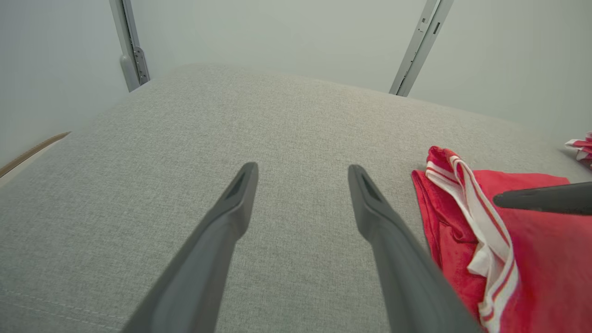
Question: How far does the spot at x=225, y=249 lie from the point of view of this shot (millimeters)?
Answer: Roughly 72 millimeters.

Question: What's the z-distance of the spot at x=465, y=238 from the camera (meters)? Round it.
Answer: Roughly 0.20 meters.

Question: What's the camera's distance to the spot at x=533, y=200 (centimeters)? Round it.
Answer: Roughly 16 centimeters.

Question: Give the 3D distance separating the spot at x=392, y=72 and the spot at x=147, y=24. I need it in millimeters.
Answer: Roughly 901 millimeters.

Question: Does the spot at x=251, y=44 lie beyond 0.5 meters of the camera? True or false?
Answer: True.

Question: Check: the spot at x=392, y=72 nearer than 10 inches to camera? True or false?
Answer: False.

